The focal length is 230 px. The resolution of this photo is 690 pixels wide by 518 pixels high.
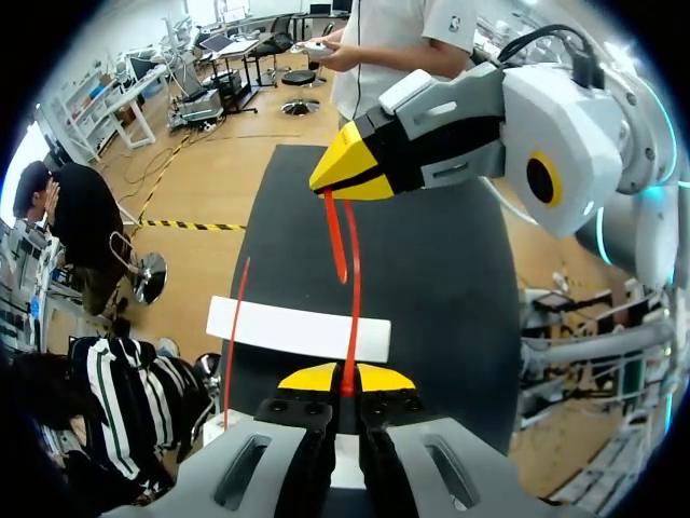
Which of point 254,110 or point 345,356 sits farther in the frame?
point 254,110

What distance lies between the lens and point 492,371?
1.359 ft

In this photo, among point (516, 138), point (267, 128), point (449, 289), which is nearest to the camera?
point (516, 138)

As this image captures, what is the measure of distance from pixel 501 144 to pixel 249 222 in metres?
0.497

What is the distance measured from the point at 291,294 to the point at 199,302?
1045 mm

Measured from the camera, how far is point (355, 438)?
0.332 meters

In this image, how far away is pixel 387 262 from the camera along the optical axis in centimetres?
47.8

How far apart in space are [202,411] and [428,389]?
77.1cm

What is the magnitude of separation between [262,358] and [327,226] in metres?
0.307

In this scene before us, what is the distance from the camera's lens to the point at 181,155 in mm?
1504

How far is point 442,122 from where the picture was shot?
9.4 cm

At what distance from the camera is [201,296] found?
1.138 meters

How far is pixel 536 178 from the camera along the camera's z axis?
0.251 feet

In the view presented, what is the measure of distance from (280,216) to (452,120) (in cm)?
45.3

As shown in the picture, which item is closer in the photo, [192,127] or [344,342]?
[344,342]

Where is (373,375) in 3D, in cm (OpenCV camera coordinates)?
(1.0, 4.6, 8.9)

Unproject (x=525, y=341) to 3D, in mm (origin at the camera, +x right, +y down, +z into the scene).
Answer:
(912, 389, 881)

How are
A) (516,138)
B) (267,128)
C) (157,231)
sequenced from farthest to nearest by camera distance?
(267,128) → (157,231) → (516,138)

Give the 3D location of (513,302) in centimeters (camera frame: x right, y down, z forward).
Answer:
(42.5, 9.4, 47.8)

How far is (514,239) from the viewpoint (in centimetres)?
153.1

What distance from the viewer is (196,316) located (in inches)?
43.21

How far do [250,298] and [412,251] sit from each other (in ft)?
1.169

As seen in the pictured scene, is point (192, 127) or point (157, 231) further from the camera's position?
point (192, 127)
